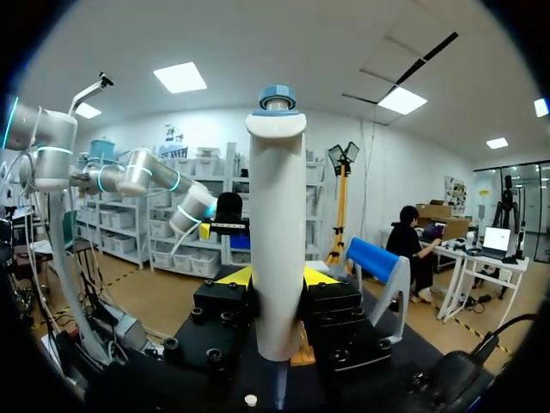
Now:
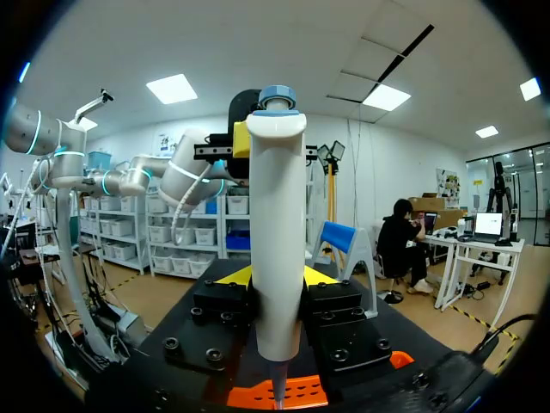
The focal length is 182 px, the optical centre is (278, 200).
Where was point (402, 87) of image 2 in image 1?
[420, 91]
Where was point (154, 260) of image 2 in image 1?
[154, 255]
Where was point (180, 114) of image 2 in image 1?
[188, 104]
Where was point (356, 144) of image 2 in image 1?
[368, 146]
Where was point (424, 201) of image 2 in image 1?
[431, 209]
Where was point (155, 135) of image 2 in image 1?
[161, 125]
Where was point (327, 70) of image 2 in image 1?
[346, 68]
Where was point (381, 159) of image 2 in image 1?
[393, 163]
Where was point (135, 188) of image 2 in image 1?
[132, 187]
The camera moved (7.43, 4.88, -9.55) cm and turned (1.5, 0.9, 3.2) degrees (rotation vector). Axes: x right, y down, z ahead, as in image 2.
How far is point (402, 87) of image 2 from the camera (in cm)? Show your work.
In image 1: (420, 91)
Lens distortion: too large to triangulate
Depth: about 168.1 cm
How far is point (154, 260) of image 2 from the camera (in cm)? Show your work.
In image 1: (154, 255)
Lens distortion: too large to triangulate
Depth: about 206.5 cm
